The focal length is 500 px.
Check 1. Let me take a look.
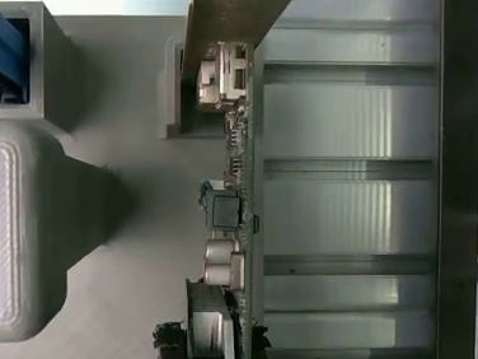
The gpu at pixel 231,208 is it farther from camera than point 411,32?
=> no
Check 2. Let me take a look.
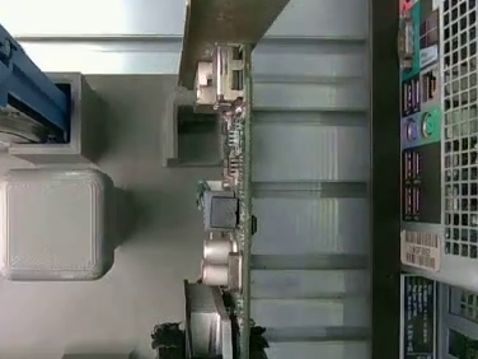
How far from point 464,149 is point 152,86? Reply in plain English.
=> The vector from point 152,86 to point 464,149 has a length of 15.4 cm.
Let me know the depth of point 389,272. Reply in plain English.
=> Judging by eye, point 389,272 is 27.0 cm from the camera.
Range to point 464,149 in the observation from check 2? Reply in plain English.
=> From where the picture was taken, point 464,149 in the observation from check 2 is about 21.9 cm away.
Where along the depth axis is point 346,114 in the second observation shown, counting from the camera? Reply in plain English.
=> Relative to the camera, point 346,114 in the second observation shown sits at a depth of 28.6 cm.
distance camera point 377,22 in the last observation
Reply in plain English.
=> Relative to the camera, point 377,22 in the last observation sits at a depth of 27.4 cm.
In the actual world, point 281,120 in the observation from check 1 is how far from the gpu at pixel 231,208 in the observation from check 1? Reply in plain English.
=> Point 281,120 in the observation from check 1 and the gpu at pixel 231,208 in the observation from check 1 sit about 8.4 cm from each other.
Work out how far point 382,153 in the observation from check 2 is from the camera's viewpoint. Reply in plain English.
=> The camera is separated from point 382,153 in the observation from check 2 by 27.1 cm.
